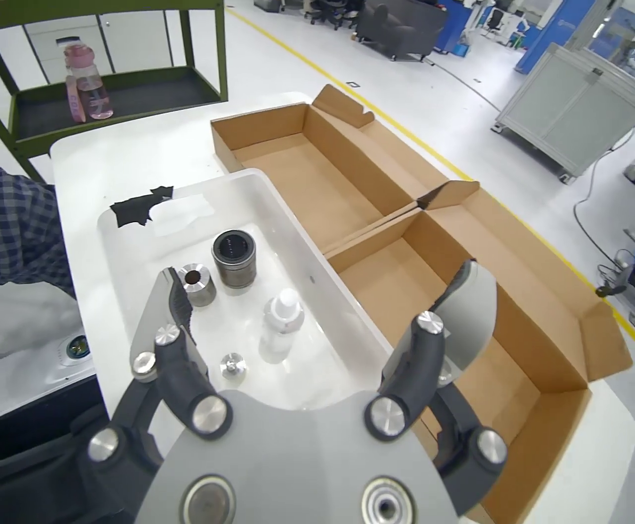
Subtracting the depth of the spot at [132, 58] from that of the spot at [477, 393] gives -106 centimeters.
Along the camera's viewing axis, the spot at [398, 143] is 61 centimeters out.
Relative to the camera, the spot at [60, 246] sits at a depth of 40 centimeters.
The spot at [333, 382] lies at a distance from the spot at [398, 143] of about 59 centimeters.
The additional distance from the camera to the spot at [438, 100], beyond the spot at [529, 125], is 39 centimeters.
